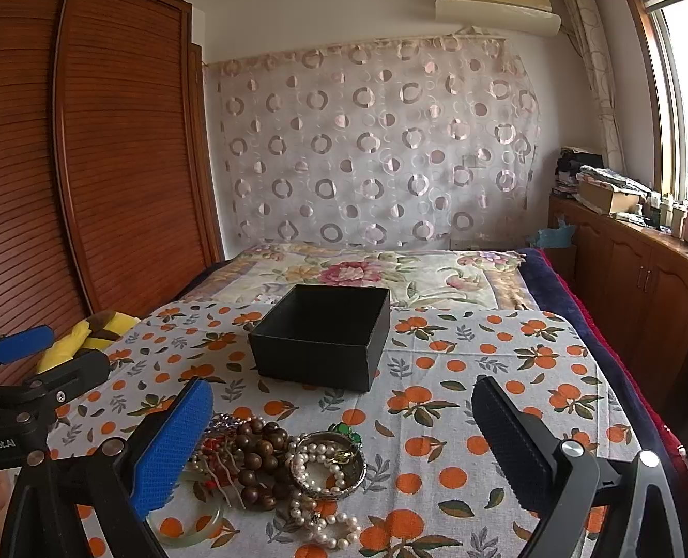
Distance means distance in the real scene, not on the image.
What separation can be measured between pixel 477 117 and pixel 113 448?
7.403 feet

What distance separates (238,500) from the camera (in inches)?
7.44

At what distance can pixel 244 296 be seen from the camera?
112.2 cm

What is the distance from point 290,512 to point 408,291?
3.240 feet

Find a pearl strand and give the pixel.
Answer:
(325, 522)

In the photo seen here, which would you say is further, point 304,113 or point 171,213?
point 304,113

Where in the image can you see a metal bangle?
[328,465]

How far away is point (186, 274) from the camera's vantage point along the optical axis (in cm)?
128.5

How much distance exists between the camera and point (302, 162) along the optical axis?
212.9 cm

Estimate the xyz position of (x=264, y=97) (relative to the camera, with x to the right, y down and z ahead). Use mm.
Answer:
(-567, -1315, 1975)

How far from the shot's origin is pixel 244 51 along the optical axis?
72.93 inches

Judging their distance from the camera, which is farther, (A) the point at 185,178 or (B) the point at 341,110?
(B) the point at 341,110

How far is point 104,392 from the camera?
30.1 centimetres

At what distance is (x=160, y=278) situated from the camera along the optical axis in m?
1.12

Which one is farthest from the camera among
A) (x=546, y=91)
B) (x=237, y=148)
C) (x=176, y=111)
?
(x=237, y=148)

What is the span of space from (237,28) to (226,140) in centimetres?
95.0

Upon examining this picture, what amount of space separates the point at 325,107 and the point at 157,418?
2234mm

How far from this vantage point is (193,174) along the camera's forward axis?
50.88 inches

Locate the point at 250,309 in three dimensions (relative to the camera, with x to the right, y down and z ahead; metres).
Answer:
(-0.148, 0.049, 0.490)
